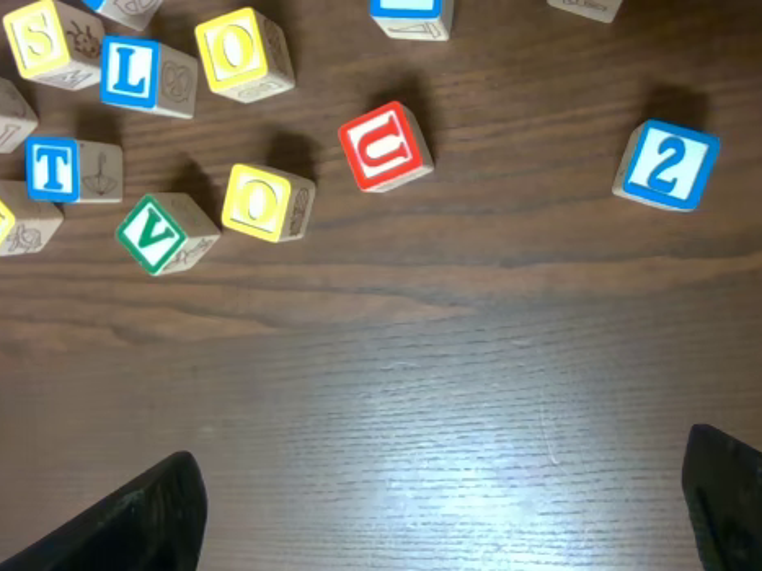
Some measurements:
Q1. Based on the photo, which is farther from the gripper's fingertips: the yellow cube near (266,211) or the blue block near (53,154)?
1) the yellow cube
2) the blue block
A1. 2) the blue block

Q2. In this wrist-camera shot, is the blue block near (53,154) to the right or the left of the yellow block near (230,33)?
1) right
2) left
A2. 2) left

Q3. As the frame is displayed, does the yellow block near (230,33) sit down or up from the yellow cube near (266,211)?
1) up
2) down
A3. 1) up

